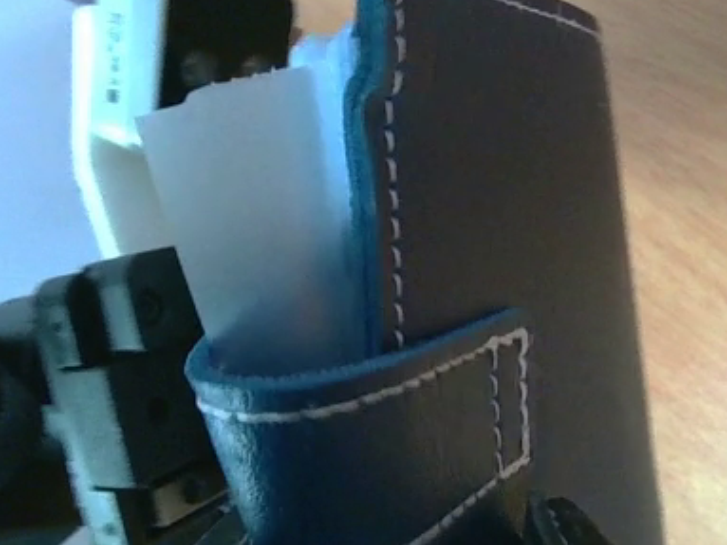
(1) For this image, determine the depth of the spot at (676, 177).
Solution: About 27.4 centimetres.
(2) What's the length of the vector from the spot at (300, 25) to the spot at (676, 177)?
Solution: approx 31.2 centimetres
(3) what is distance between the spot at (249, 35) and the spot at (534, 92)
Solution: Close to 9.8 centimetres.
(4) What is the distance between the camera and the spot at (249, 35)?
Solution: I'd estimate 17.6 centimetres.
